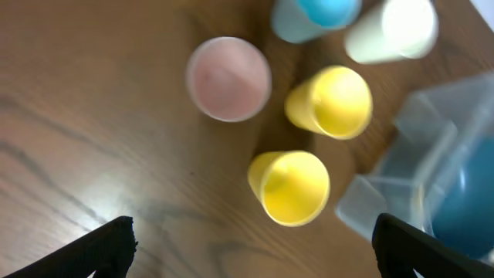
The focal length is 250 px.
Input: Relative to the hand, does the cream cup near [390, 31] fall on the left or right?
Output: right
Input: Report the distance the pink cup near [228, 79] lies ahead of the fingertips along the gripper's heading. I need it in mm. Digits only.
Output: 240
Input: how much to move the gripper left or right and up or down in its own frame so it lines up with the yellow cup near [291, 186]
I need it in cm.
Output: 5.5 right and 12.5 down
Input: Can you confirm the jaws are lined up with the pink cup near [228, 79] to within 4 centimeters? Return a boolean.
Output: true
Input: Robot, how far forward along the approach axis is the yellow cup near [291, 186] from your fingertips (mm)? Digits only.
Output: 194
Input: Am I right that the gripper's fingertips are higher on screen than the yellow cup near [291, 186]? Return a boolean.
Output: false
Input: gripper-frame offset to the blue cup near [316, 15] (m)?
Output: 0.069 right, 0.073 up and 0.211 forward
